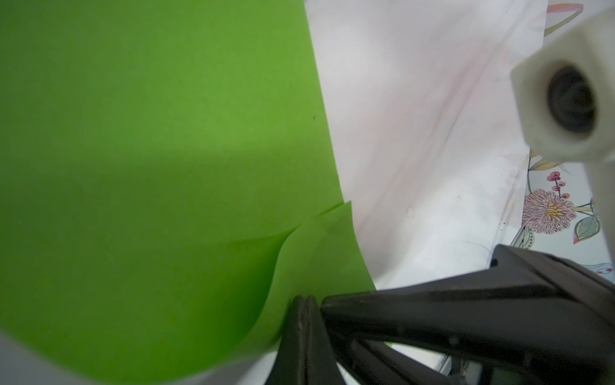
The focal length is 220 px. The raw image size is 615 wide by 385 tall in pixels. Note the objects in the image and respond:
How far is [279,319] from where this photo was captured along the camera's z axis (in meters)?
0.088

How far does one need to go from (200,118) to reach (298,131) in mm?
35

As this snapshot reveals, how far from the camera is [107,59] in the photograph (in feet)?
0.165

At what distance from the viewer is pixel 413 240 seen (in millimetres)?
159

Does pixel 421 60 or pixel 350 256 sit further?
pixel 421 60

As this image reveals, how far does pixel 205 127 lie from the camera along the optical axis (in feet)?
0.207

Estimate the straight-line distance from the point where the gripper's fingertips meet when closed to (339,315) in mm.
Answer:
19

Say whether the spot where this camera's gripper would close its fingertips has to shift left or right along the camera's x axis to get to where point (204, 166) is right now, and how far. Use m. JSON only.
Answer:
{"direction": "left", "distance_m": 0.029}

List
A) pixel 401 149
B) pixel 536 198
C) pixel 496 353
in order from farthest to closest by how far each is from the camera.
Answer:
pixel 536 198 > pixel 401 149 > pixel 496 353

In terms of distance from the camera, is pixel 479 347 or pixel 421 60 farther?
pixel 421 60

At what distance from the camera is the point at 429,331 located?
67 mm

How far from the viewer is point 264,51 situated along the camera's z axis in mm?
71

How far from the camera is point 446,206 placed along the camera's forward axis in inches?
7.50

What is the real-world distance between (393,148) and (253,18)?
0.095 meters

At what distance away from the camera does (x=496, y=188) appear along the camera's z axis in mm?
291

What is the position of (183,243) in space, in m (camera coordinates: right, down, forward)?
(-0.036, 0.015, 0.064)

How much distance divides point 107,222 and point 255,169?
4.1 cm

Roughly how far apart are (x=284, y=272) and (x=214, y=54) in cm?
7.5

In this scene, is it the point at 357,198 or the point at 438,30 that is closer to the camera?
the point at 357,198

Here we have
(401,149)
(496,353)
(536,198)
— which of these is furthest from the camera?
(536,198)

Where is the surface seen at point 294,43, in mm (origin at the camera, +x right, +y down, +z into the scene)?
(-4, -49, 78)

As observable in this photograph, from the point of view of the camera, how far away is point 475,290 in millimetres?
74

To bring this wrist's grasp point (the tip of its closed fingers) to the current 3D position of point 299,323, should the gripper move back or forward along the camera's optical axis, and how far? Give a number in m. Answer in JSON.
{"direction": "back", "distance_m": 0.018}

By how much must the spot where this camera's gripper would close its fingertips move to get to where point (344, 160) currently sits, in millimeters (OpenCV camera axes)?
(20, -63, 9)

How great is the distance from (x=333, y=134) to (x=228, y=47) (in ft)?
0.167

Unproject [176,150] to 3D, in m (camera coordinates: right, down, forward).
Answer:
(-0.035, -0.010, 0.059)

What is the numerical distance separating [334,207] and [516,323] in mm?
67
